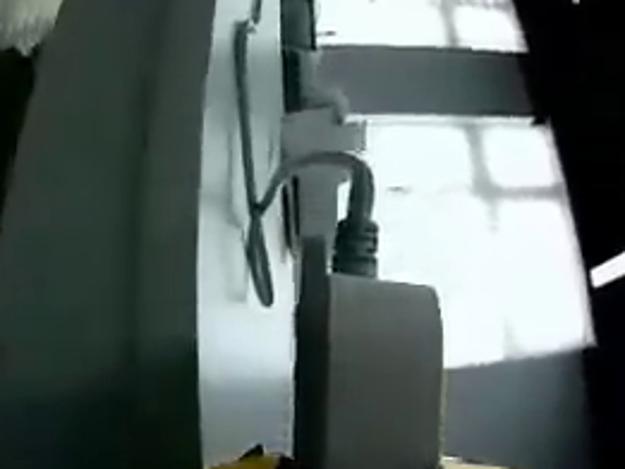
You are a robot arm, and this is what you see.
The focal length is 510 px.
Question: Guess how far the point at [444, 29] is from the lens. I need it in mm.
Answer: Approximately 3737mm.

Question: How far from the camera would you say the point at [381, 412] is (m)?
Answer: Approximately 0.106m.

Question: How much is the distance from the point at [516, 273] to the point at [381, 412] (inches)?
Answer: Approximately 129.9in.

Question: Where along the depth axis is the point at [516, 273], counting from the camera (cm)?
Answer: Approximately 312.2cm.

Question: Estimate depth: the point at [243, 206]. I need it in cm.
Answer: Approximately 34.9cm.

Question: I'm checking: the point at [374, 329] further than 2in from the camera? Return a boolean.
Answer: True

